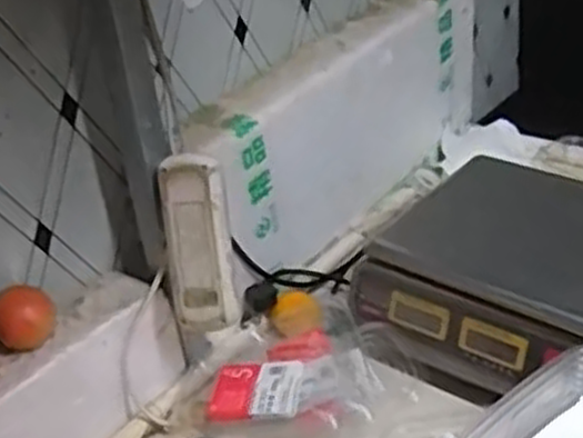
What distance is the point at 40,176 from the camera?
2.425 ft

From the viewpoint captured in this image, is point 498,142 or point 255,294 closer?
point 255,294

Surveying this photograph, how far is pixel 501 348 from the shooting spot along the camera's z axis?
0.760m

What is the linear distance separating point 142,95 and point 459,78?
575 mm

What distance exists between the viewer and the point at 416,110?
110.9cm

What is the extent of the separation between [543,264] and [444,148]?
35.4cm

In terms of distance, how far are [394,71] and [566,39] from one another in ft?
1.584

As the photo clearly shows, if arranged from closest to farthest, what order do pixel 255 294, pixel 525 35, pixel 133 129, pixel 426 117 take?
pixel 133 129
pixel 255 294
pixel 426 117
pixel 525 35

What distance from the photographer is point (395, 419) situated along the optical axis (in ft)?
2.503

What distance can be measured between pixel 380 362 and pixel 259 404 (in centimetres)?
11.9

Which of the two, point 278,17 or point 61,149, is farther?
point 278,17

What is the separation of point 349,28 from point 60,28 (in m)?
0.385

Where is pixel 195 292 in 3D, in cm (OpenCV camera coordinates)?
(-8.3, 6.4, 75.1)

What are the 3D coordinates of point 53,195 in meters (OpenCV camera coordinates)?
(-0.205, -0.020, 0.752)

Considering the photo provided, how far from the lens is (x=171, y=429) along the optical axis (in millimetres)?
789

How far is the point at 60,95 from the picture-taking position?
0.737 meters

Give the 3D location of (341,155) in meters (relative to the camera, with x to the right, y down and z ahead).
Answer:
(0.058, -0.073, 0.991)

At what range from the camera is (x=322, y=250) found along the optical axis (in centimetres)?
98.8

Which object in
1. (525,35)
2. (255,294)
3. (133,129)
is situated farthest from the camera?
(525,35)

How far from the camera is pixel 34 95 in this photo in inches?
28.29

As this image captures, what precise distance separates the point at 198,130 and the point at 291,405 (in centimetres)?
27.5

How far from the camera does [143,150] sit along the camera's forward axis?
744mm

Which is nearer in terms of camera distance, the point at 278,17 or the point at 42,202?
the point at 42,202
